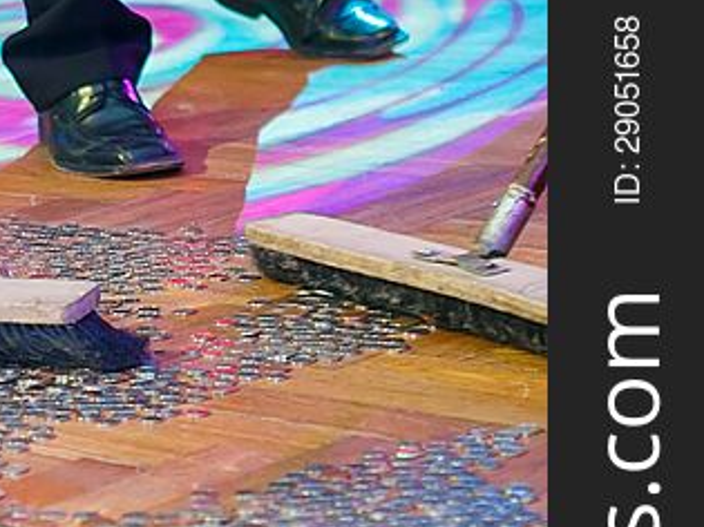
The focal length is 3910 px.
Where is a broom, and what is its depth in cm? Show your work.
Location: (423, 264)
Edges: (253, 253), (546, 273)
Size in the image = sqrt((546 - 253)^2 + (273 - 253)^2) = 294 px
True size ≈ 27.6 cm
Distance = focal length * true size / size in the image = 3910 * 27.6 / 294 = 367.1 cm
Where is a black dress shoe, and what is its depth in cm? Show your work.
Location: (106, 132)
Edges: (39, 115), (182, 159)
Size in the image = sqrt((182 - 39)^2 + (159 - 115)^2) = 150 px
True size ≈ 17.2 cm
Distance = focal length * true size / size in the image = 3910 * 17.2 / 150 = 448.3 cm
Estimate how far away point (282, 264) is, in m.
3.846
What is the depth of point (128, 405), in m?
3.463
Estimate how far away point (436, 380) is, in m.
3.501
